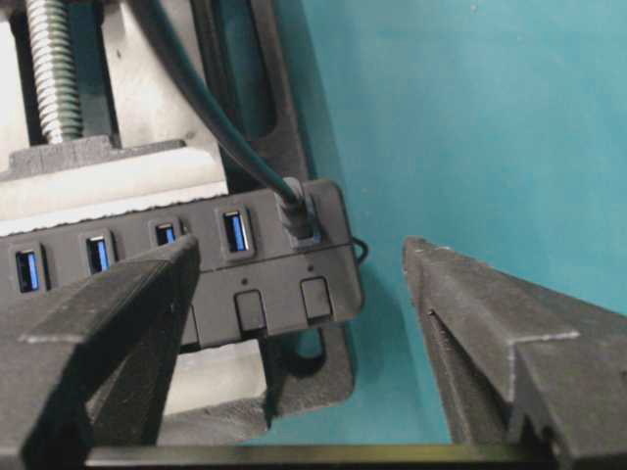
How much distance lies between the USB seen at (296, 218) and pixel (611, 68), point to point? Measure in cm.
Roughly 17.6 cm in a straight line.

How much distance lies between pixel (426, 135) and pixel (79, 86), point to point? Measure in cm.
Roughly 14.3 cm in a straight line.

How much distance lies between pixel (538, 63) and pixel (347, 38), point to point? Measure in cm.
Roughly 8.1 cm in a straight line.

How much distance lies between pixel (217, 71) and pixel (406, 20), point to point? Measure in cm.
Roughly 8.5 cm in a straight line.

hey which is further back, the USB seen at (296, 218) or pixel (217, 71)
It's pixel (217, 71).

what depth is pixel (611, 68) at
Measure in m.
The depth is 0.268 m.

